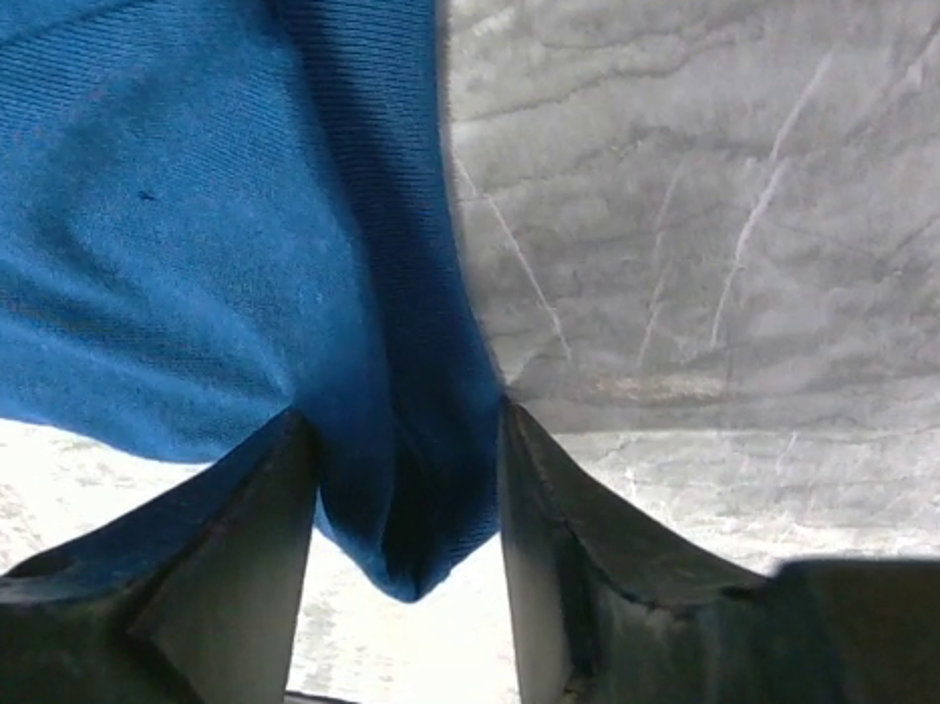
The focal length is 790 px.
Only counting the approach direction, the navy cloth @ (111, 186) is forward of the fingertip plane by 0.5 inches.
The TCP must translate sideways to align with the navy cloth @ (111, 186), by 1.7 inches to the left.
